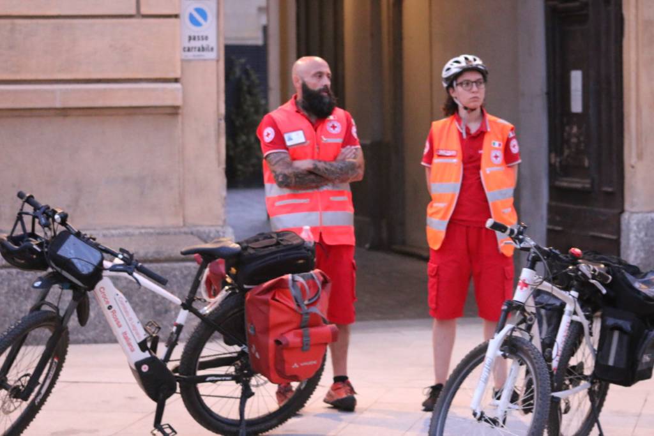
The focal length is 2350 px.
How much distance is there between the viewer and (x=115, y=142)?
50.9 feet

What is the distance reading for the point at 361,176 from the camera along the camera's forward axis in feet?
40.2

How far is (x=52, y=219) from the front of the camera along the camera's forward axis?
32.3 ft

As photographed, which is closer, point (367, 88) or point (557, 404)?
point (557, 404)

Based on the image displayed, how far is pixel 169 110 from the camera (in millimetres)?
15508

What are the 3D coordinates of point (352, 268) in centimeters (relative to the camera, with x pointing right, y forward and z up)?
(13, 1220, -26)

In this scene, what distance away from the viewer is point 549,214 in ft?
64.1

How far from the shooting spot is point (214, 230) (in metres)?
15.6

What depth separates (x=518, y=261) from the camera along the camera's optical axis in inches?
822

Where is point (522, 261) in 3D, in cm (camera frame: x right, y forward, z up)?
(171, 2056, -38)

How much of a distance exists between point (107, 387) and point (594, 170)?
6.00 meters

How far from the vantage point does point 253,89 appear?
47719mm

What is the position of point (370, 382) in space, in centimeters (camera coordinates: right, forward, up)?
(25, 1359, -95)

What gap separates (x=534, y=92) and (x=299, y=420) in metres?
8.69

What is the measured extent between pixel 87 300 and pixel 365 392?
307 cm

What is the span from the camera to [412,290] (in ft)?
68.9

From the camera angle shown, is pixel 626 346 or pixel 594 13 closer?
pixel 626 346

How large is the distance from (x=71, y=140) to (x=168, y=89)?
0.73 m

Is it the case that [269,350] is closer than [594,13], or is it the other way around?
[269,350]

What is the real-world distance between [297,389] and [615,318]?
212cm

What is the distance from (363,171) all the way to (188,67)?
11.7 feet

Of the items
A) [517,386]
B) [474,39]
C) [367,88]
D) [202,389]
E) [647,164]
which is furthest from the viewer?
[367,88]

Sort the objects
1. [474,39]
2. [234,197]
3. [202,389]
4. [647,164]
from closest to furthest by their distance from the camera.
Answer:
[202,389], [647,164], [474,39], [234,197]
